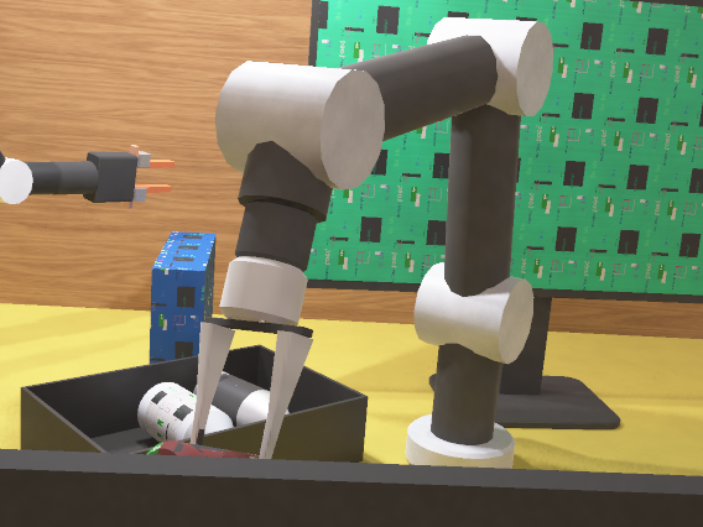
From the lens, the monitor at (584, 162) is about 115.0 centimetres away.
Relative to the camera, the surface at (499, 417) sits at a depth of 113.7 centimetres.
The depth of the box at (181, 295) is 109.0 centimetres.
